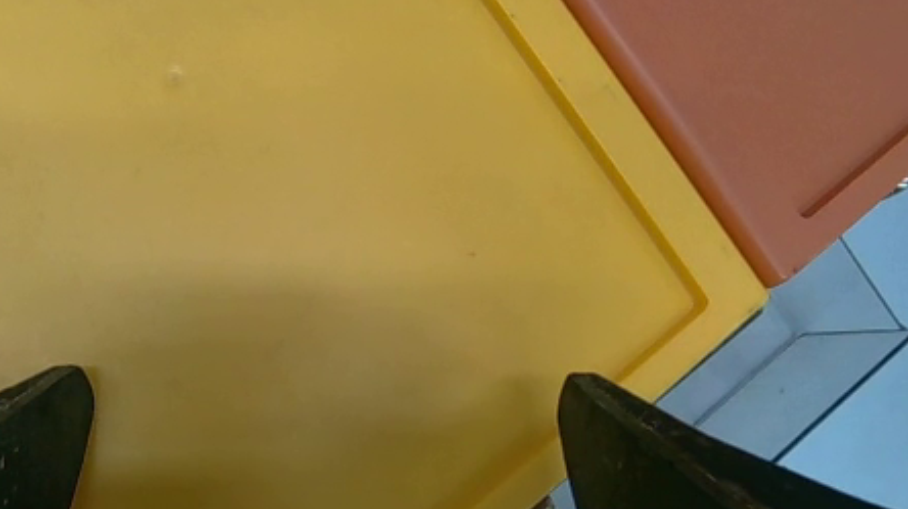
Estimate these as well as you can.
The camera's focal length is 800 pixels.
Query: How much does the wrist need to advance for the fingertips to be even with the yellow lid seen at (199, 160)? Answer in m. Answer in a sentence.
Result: Along where the gripper points, the separation between its tips and the yellow lid seen at (199, 160) is 0.041 m.
